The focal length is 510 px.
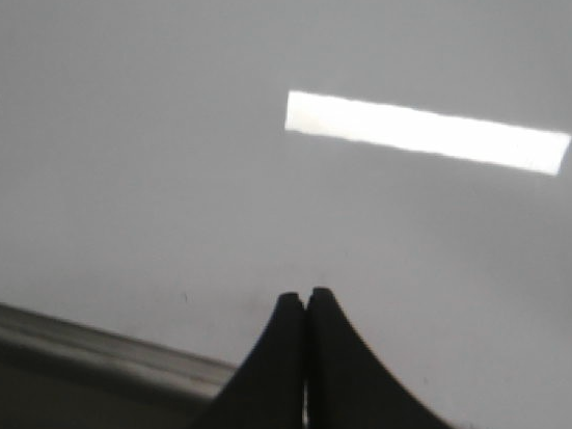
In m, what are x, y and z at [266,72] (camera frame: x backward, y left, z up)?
(-0.305, 0.012, 0.086)

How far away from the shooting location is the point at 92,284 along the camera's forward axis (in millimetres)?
275

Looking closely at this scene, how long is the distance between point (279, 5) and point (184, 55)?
68mm

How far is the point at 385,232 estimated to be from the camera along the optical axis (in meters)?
0.267

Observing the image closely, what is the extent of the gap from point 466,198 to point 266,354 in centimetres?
20.8

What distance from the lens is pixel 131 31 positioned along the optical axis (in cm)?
32.5

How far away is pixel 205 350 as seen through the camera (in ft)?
0.847

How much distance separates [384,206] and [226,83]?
0.396 feet

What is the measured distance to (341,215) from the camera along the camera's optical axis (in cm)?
27.3

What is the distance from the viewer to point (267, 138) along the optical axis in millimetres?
292

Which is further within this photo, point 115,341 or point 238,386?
point 115,341

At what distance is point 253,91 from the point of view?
30.2 cm

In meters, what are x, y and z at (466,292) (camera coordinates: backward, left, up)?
(-0.253, -0.090, -0.039)

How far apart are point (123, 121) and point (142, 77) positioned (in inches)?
1.22

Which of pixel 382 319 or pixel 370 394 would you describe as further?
pixel 382 319

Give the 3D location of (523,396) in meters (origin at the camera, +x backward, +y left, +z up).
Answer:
(-0.235, -0.109, -0.083)

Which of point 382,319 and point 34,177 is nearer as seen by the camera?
point 382,319

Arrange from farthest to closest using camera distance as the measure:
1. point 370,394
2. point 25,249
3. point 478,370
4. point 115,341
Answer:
point 25,249 > point 115,341 > point 478,370 > point 370,394

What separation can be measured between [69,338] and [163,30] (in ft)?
0.624

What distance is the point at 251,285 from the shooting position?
267mm

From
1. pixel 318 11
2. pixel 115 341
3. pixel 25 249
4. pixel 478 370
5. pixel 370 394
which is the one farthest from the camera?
pixel 318 11

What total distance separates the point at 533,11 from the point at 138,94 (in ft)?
0.800

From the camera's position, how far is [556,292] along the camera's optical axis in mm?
248
